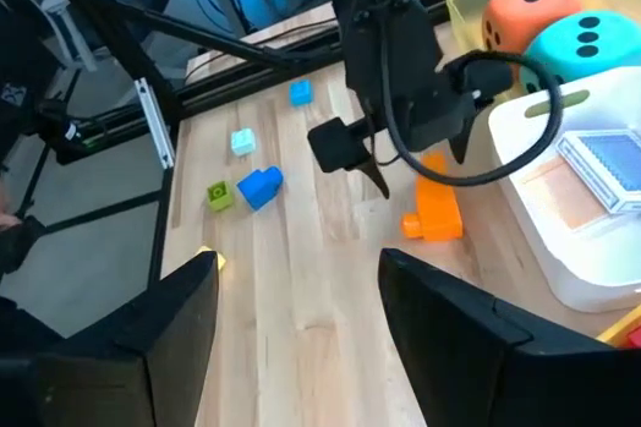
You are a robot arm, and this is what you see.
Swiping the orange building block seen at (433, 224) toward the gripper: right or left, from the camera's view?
Left.
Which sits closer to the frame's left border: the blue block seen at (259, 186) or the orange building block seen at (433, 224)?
The blue block.
